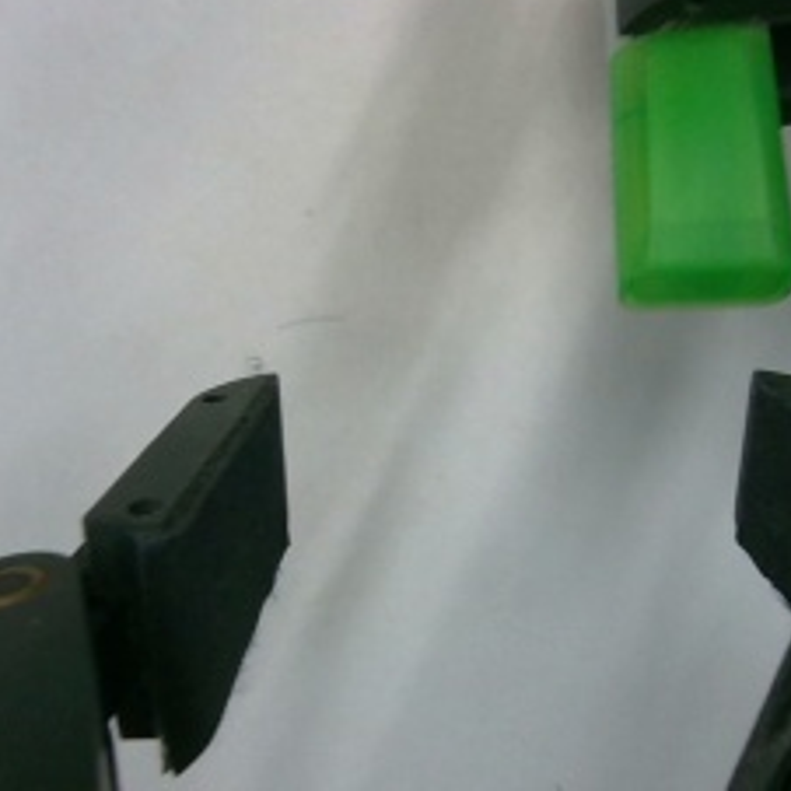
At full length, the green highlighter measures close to 0.04 m.
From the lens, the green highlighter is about 0.11 m away.
